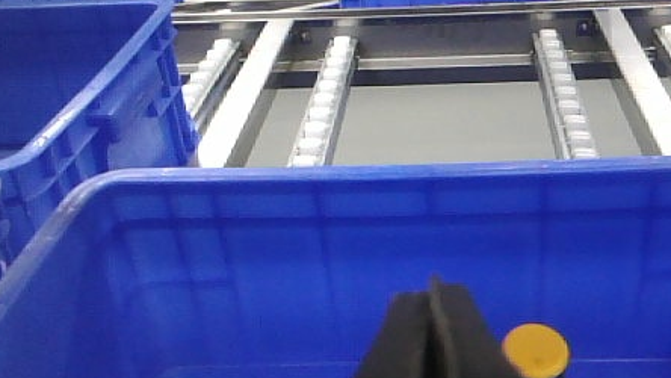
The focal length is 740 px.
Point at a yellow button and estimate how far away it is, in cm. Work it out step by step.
Pixel: (535, 348)
Edges: (513, 328), (559, 374)
Size in pixels = √((559 - 513)² + (374 - 328)²) = 65 px
True size ≈ 3.8 cm
Distance from the camera = focal length · true size / size in pixels = 740 · 3.8 / 65 = 43.3 cm
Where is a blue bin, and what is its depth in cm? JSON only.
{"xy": [89, 112], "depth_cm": 56.9}
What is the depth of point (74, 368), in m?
0.424
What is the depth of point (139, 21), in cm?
75.8
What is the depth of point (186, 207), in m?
0.467
